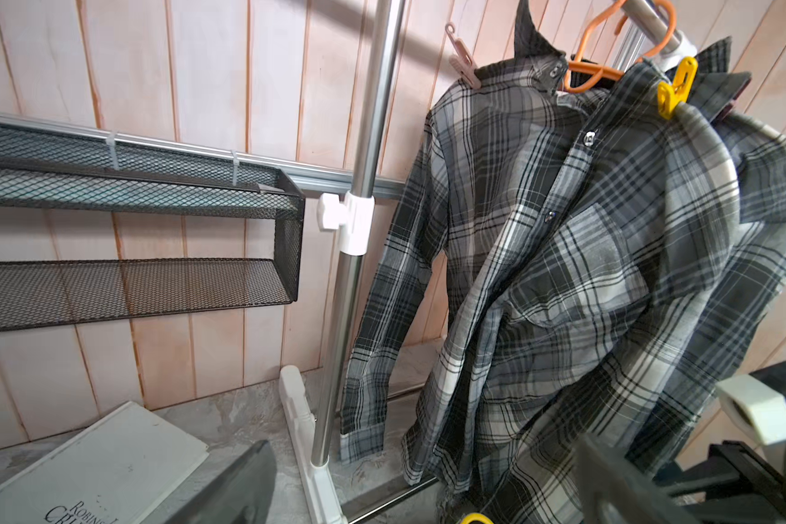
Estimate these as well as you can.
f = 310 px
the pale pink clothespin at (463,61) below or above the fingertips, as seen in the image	above
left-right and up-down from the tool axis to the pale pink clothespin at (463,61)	right 1.8 in, up 5.5 in
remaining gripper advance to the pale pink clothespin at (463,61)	15.2 in
